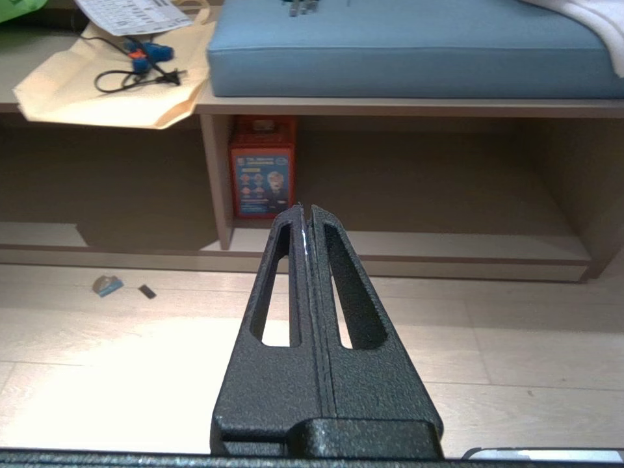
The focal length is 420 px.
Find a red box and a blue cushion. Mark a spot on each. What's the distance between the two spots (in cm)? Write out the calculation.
Red box: at (262, 145), depth ≈ 88.0 cm
Blue cushion: at (372, 47), depth ≈ 64.0 cm
Difference across the image ≈ 19.5 cm
Depth difference = 88.0 - 64.0 = 24.0 cm
Distance = sqrt(difference across the image^2 + depth difference^2) = sqrt(19.5^2 + 24.0^2) = 30.9 cm
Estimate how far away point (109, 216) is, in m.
1.017
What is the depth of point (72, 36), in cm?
89.9
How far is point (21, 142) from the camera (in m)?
1.237
